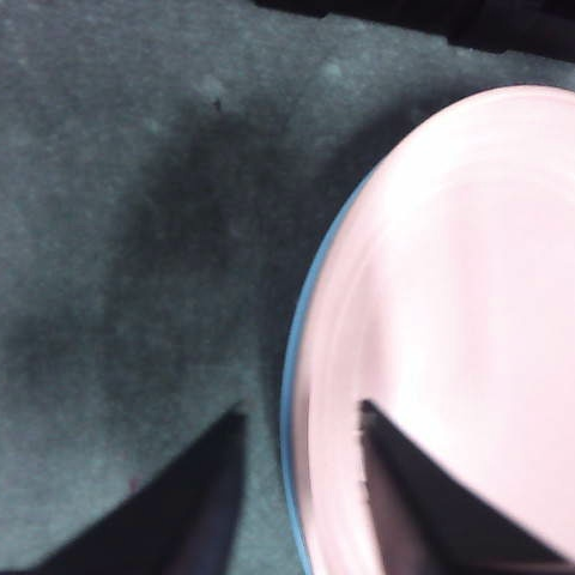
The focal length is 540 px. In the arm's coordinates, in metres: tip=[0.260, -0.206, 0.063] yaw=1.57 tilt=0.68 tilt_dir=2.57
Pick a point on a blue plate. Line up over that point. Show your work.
Blue plate: at (292, 361)
Going straight down, the gripper lands at: (290, 417)
Gap right in the image: about 0.001 m
Gap up in the image: about 0.014 m
Image right, in the arm's axes = (cos(yaw), sin(yaw)) = (cos(1.57), sin(1.57)) = (0.001, 1.000)
Image up, in the arm's axes = (-sin(yaw), cos(yaw)) = (-1.000, 0.001)
Move = gap right * image right + gap up * image up = 0.001 * (0.001, 1.000) + 0.014 * (-1.000, 0.001) = (-0.014, 0.001) m
Goal = tip + move = (0.260, -0.206) + (-0.014, 0.001) = (0.246, -0.205) m
Length of the move = sqrt((-0.014)^2 + 0.001^2) = 0.014 m
Lined up to begin with (within 0.02 m)? 0.014 < 0.02, so yes
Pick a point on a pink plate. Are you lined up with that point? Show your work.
Pink plate: at (512, 325)
Going straight down, the gripper lands at: (290, 417)
Gap right in the image: about 0.094 m
Gap up in the image: about 0.031 m
Image right, in the arm's axes = (cos(yaw), sin(yaw)) = (cos(1.57), sin(1.57)) = (0.001, 1.000)
Image up, in the arm's axes = (-sin(yaw), cos(yaw)) = (-1.000, 0.001)
Move = gap right * image right + gap up * image up = 0.094 * (0.001, 1.000) + 0.031 * (-1.000, 0.001) = (-0.031, 0.094) m
Goal = tip + move = (0.260, -0.206) + (-0.031, 0.094) = (0.229, -0.112) m
Length of the move = sqrt((-0.031)^2 + 0.094^2) = 0.099 m
Lined up (within 0.02 m)? 0.099 >= 0.02, so no
